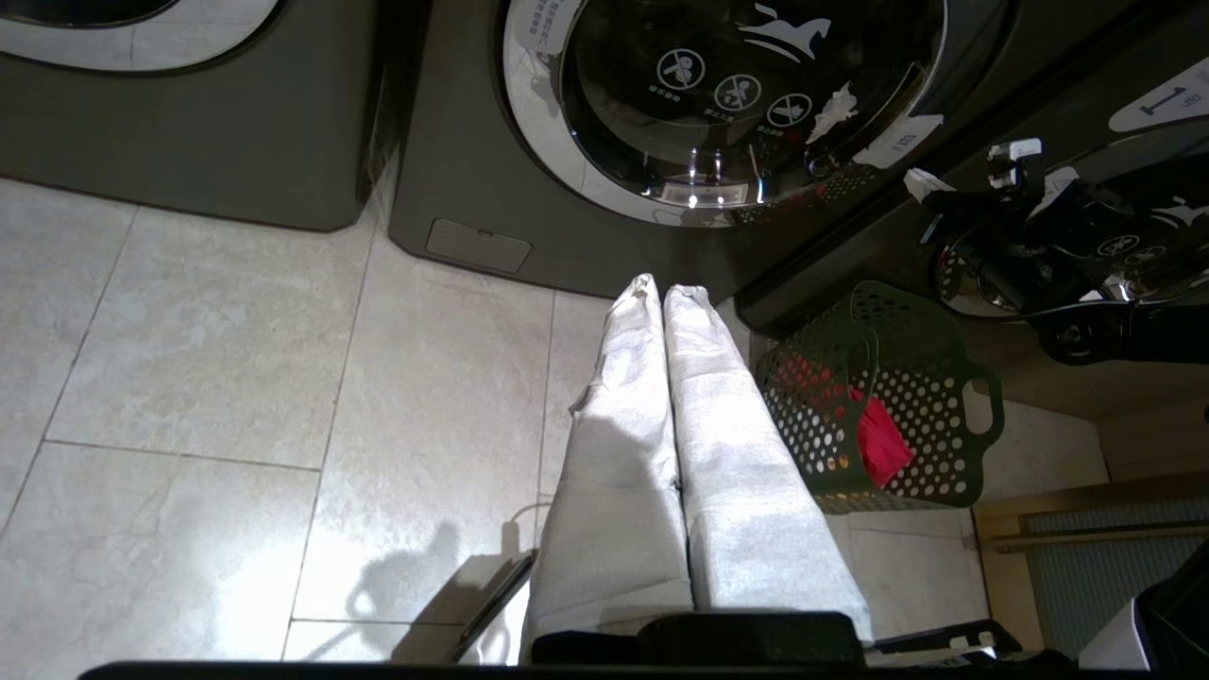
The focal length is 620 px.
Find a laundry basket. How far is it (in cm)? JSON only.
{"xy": [895, 365], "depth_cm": 123.6}
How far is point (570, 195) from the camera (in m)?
0.887
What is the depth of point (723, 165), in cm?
83.4
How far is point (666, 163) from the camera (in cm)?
83.2
